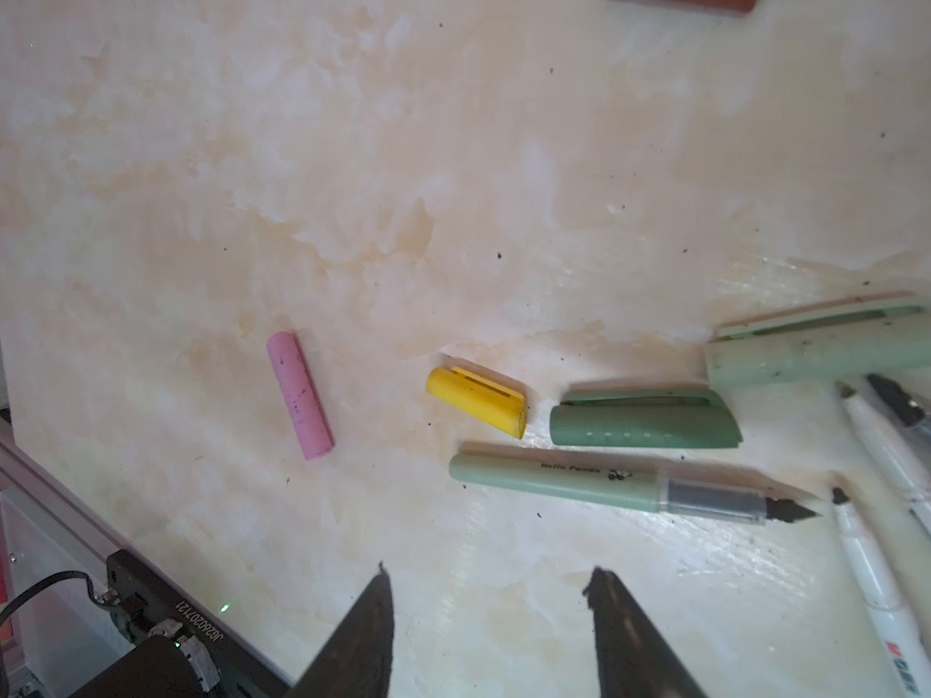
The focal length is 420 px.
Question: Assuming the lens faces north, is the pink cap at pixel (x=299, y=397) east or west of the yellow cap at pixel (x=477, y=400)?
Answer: west

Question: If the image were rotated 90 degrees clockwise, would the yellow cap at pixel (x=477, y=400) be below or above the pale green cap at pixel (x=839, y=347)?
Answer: above

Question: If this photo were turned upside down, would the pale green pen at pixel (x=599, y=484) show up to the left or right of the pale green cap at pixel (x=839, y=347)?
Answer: right

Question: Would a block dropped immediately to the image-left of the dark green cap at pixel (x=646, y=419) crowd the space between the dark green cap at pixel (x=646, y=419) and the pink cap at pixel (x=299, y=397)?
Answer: yes

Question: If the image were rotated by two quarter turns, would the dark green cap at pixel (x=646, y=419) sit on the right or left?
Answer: left

